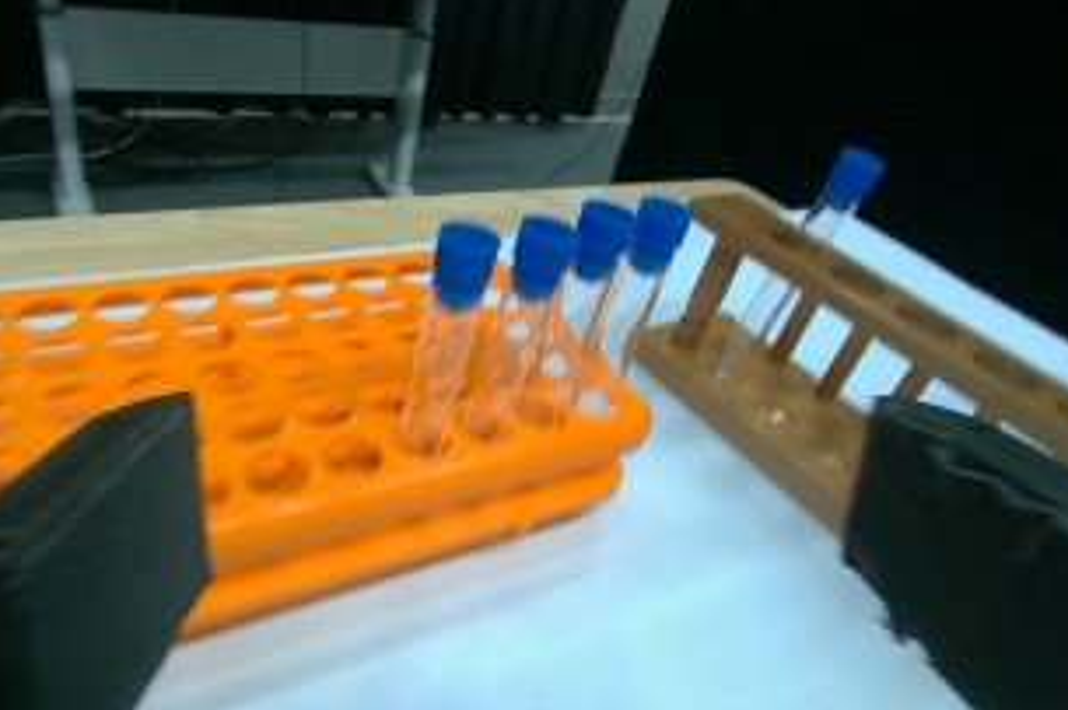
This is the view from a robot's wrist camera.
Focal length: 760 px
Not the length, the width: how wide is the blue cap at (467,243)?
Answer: 1.4 centimetres.
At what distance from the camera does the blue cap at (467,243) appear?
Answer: 19.0 centimetres.
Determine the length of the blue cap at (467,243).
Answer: 2.1 centimetres.
